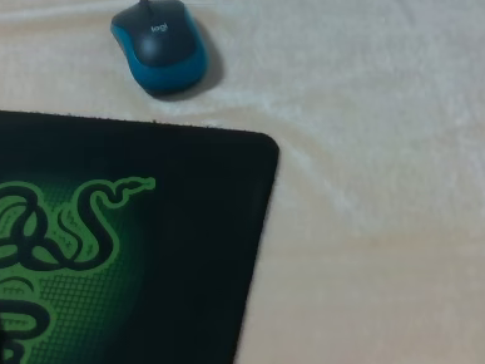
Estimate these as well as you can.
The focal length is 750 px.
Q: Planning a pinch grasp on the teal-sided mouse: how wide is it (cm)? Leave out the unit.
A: 5.2
